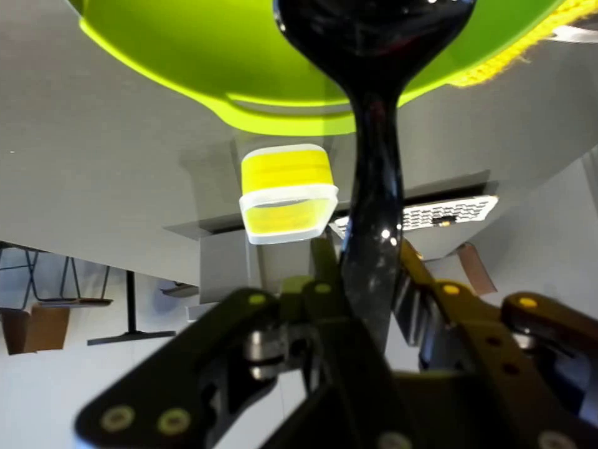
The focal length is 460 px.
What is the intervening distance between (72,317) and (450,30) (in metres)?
3.483

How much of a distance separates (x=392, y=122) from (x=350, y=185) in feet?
1.787

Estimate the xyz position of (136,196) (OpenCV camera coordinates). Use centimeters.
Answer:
(-21.7, -3.8, 60.2)

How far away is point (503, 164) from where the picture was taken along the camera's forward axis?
672 mm

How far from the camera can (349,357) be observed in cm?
9.2

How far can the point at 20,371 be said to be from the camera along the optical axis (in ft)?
10.024

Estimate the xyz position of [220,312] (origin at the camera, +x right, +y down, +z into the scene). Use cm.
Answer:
(-2.0, 2.2, 11.4)

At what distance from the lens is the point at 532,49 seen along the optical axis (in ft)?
1.259

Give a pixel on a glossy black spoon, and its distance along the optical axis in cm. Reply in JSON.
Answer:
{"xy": [377, 131], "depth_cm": 13.7}

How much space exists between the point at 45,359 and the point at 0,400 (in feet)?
1.276

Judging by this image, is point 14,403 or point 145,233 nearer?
point 145,233

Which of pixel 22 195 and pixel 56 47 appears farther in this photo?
pixel 22 195

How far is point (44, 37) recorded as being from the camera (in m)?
0.294

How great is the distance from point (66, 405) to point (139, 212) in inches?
115.51

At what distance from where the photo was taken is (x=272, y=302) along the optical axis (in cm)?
12.0

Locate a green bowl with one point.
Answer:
(205,57)

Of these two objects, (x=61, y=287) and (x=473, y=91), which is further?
(x=61, y=287)

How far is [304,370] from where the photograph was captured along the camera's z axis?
12.3cm

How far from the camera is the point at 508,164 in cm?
66.9
